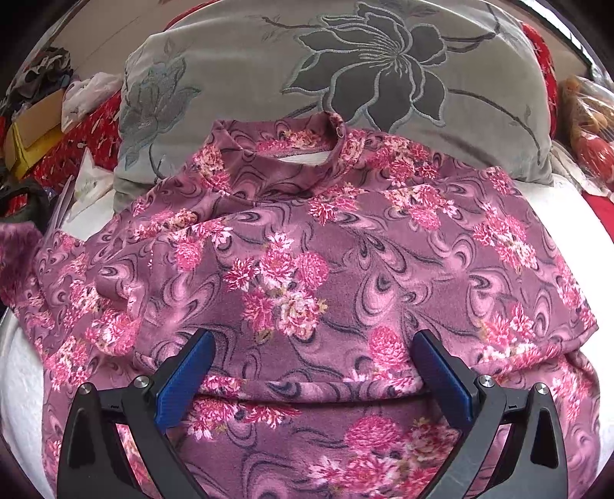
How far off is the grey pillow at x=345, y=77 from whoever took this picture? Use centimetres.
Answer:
17.0 centimetres.
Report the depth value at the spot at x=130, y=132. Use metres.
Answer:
0.201 metres.
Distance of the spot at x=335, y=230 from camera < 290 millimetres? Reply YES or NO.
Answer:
YES.
